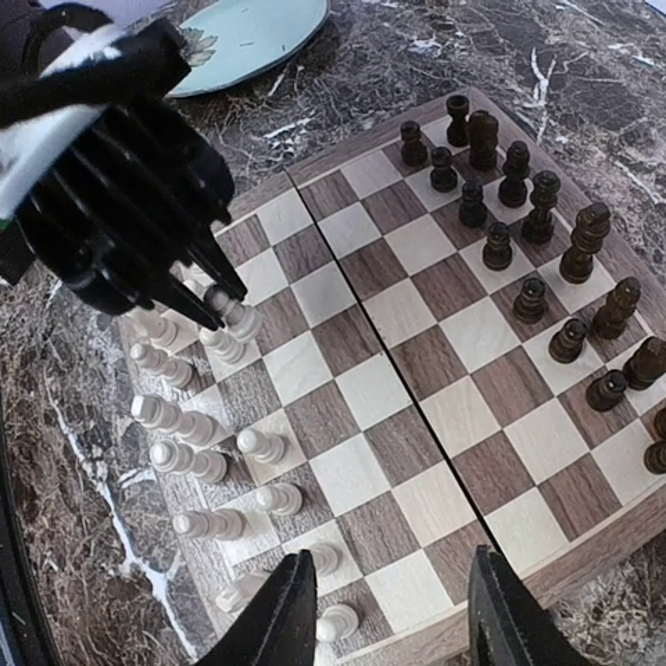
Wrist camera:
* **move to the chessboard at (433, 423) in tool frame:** Right: 1.9 cm; down: 4.4 cm; forward: 11.6 cm.
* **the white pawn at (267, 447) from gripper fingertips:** 13.2 cm.
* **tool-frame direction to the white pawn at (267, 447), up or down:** Down.
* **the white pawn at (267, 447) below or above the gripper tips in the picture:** Above.
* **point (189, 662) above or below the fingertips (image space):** Below.
